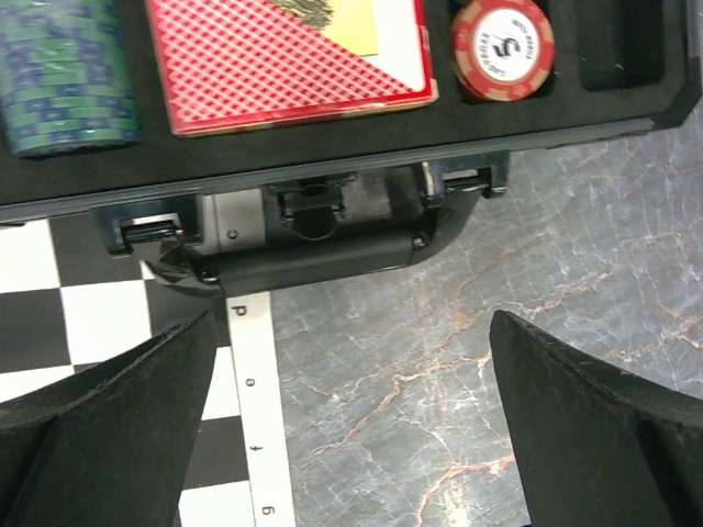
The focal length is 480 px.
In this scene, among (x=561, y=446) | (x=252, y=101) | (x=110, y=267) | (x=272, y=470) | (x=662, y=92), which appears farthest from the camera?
(x=272, y=470)

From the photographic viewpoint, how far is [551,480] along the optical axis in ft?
0.335

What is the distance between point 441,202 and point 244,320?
0.364 feet

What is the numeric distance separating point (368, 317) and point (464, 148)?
10.3cm

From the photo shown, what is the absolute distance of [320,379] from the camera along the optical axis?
24.7 cm

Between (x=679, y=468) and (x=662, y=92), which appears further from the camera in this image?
(x=662, y=92)

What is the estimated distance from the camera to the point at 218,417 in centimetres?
23.9

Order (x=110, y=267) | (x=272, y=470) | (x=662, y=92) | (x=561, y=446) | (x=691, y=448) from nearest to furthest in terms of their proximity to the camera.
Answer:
(x=691, y=448)
(x=561, y=446)
(x=662, y=92)
(x=110, y=267)
(x=272, y=470)

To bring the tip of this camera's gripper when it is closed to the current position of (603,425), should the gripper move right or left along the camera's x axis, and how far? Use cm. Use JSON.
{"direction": "right", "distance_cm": 4.3}

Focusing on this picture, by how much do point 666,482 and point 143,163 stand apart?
0.165 m

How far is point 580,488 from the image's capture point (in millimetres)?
89

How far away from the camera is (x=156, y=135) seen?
0.534 ft

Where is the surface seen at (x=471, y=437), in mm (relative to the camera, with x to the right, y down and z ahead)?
(68, 98, 266)

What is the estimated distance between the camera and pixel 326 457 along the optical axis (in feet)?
0.832

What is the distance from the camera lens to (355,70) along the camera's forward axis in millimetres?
163

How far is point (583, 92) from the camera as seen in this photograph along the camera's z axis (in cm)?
18.6

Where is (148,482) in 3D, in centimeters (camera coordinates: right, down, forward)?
(-4.3, 4.7, 10.1)

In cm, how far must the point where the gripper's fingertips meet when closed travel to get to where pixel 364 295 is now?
9.5

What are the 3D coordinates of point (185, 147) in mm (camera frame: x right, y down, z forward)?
(-57, -40, 165)

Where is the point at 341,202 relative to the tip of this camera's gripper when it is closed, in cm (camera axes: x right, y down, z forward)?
(-0.5, -4.4, 4.7)

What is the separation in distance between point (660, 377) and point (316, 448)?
208 millimetres

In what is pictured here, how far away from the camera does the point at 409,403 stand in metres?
0.257

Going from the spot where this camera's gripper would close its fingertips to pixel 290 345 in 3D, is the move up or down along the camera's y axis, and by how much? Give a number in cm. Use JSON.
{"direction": "down", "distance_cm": 2.2}

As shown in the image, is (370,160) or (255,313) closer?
(370,160)

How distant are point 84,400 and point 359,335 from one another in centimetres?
17.3

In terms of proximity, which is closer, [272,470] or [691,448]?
[691,448]

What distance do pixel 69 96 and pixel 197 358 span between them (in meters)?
0.089
